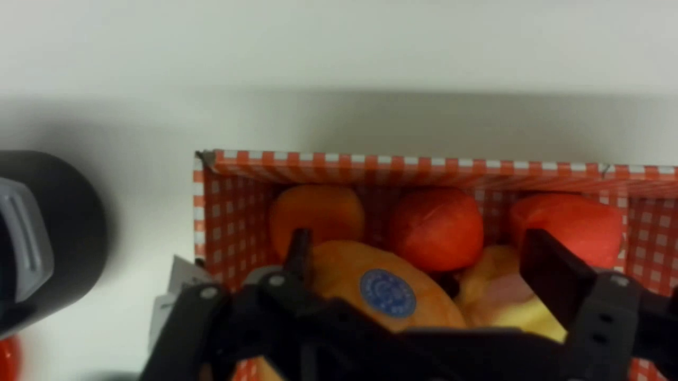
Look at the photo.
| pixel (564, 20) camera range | 9.2 in. |
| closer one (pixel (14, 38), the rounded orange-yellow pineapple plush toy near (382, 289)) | The rounded orange-yellow pineapple plush toy near (382, 289). |
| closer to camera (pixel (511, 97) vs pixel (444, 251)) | Pixel (444, 251). |
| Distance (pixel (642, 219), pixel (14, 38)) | 16.4 in. |
